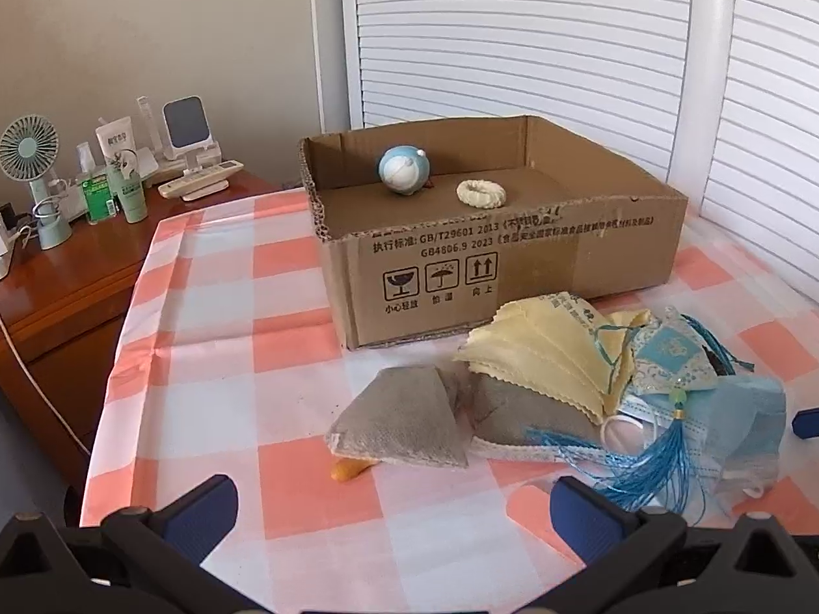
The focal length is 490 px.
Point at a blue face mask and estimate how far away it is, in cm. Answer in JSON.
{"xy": [751, 422], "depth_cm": 18.2}
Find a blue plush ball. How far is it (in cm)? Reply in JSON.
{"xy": [404, 168], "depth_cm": 40.5}
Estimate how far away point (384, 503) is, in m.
0.214
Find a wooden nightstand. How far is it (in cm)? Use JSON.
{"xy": [73, 280], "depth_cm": 49.8}
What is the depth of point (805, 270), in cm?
37.9
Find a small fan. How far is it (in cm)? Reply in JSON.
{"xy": [32, 168], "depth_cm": 51.8}
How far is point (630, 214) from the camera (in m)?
0.271
